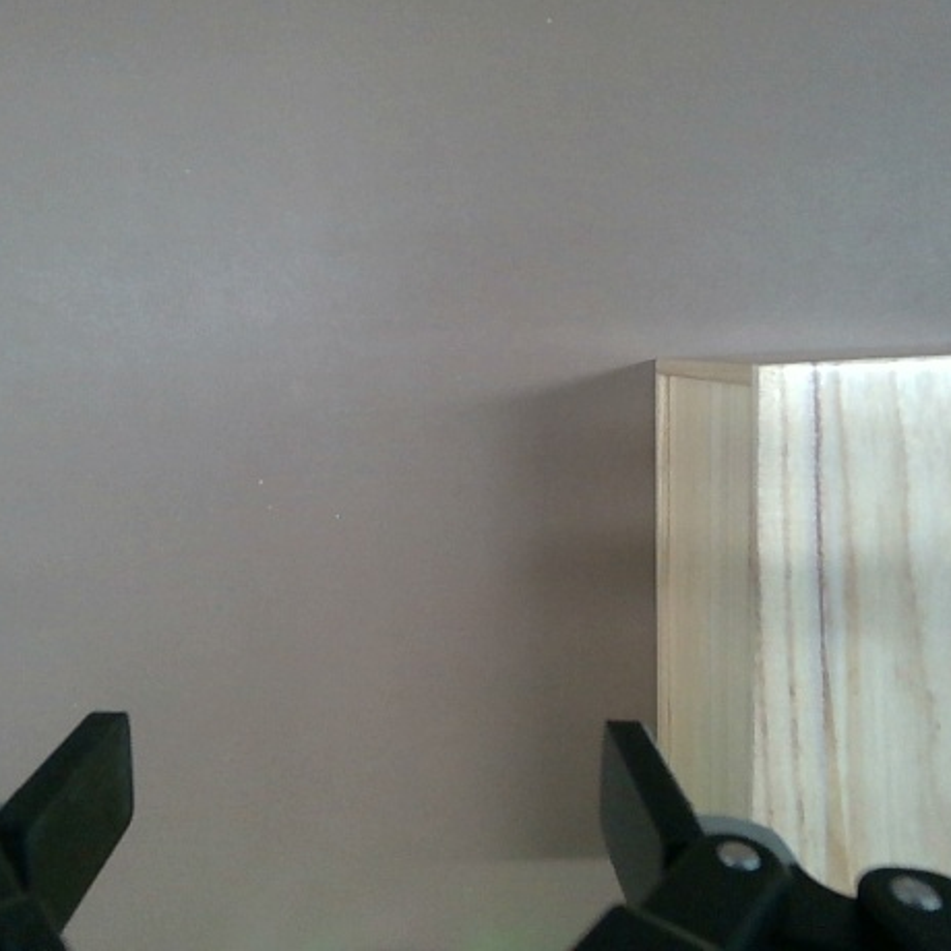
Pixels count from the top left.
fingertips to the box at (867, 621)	346 mm
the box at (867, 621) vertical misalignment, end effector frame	down: 41 mm
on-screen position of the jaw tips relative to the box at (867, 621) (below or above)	below
